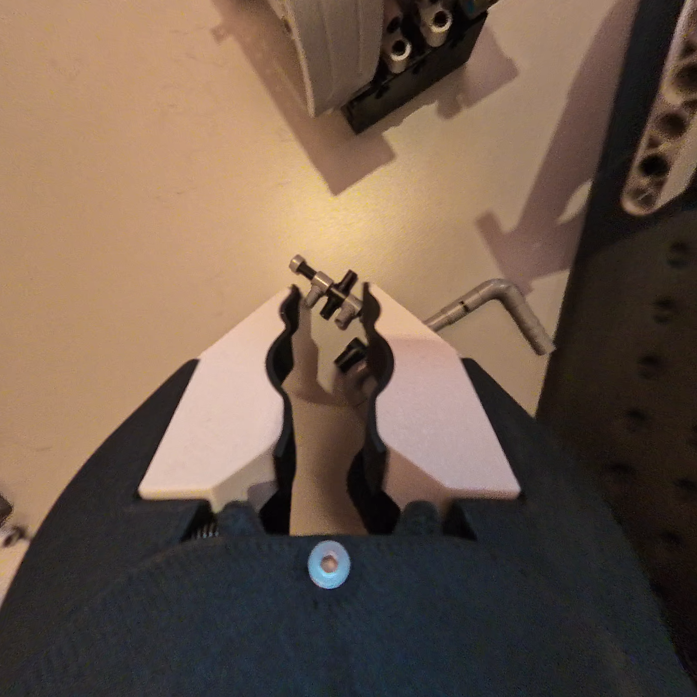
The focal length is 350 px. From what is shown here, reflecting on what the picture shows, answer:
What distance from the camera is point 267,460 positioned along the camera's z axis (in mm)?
69

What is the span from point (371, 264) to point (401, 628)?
0.425 ft

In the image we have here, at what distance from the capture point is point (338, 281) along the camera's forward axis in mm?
154

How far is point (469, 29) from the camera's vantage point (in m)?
0.119

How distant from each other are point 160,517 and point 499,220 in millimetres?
158

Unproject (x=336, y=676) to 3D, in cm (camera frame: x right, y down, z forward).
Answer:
(-0.2, 3.7, 4.3)

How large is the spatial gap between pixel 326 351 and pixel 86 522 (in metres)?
0.110

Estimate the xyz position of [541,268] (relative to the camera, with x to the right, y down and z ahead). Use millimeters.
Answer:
(83, -36, 152)

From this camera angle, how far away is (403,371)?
9.1cm

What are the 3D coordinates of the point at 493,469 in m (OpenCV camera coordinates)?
(0.027, 0.023, 0.069)

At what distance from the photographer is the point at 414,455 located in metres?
0.071

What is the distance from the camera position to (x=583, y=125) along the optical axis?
144 millimetres

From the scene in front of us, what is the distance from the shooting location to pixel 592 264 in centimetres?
14.3

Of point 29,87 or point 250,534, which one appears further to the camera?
point 29,87

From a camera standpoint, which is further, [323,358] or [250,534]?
[323,358]

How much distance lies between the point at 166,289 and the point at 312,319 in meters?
0.070

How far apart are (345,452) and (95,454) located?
0.111 m

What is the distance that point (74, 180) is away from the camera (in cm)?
15.0

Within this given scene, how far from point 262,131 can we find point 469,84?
9.2 cm

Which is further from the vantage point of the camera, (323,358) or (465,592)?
(323,358)

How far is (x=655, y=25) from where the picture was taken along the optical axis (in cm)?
13.0
